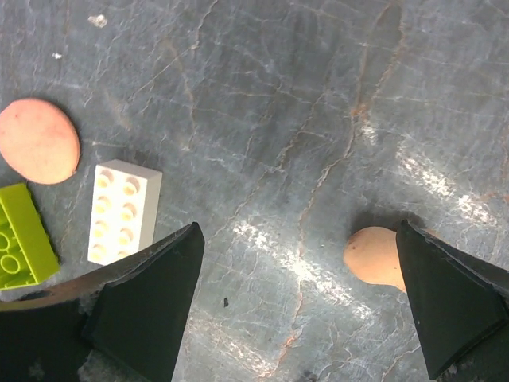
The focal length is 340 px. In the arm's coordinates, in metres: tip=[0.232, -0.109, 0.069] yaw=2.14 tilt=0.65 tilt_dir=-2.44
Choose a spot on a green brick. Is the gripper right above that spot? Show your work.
Green brick: at (9, 235)
Where the gripper would land: (310, 195)
Error right in the picture ≈ -0.187 m
Error up in the picture ≈ -0.025 m
Picture right, in the arm's axes = (cos(yaw), sin(yaw)) = (cos(2.14), sin(2.14)) = (-0.539, 0.842)
Picture up, in the arm's axes = (-sin(yaw), cos(yaw)) = (-0.842, -0.539)
Move = error right * picture right + error up * picture up = -0.187 * (-0.539, 0.842) + (-0.025) * (-0.842, -0.539) = (0.122, -0.144) m
New position = tip + move = (0.232, -0.109) + (0.122, -0.144) = (0.354, -0.253) m
Distance to move = sqrt(0.122^2 + (-0.144)^2) = 0.189 m
Lined up (within 0.02 m)? 0.189 >= 0.02, so no
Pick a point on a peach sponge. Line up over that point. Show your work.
Peach sponge: at (374, 255)
Where the gripper would land: (310, 195)
Error right in the picture ≈ 0.038 m
Error up in the picture ≈ -0.026 m
Picture right, in the arm's axes = (cos(yaw), sin(yaw)) = (cos(2.14), sin(2.14)) = (-0.539, 0.842)
Picture up, in the arm's axes = (-sin(yaw), cos(yaw)) = (-0.842, -0.539)
Move = error right * picture right + error up * picture up = 0.038 * (-0.539, 0.842) + (-0.026) * (-0.842, -0.539) = (0.001, 0.046) m
New position = tip + move = (0.232, -0.109) + (0.001, 0.046) = (0.233, -0.063) m
Distance to move = sqrt(0.001^2 + 0.046^2) = 0.046 m
Lined up before moving (within 0.02 m)? 0.046 >= 0.02, so no
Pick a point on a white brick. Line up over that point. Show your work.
White brick: at (124, 211)
Where the gripper would land: (310, 195)
Error right in the picture ≈ -0.106 m
Error up in the picture ≈ -0.006 m
Picture right, in the arm's axes = (cos(yaw), sin(yaw)) = (cos(2.14), sin(2.14)) = (-0.539, 0.842)
Picture up, in the arm's axes = (-sin(yaw), cos(yaw)) = (-0.842, -0.539)
Move = error right * picture right + error up * picture up = -0.106 * (-0.539, 0.842) + (-0.006) * (-0.842, -0.539) = (0.062, -0.086) m
New position = tip + move = (0.232, -0.109) + (0.062, -0.086) = (0.294, -0.195) m
Distance to move = sqrt(0.062^2 + (-0.086)^2) = 0.106 m
Lined up before moving (within 0.02 m)? 0.106 >= 0.02, so no
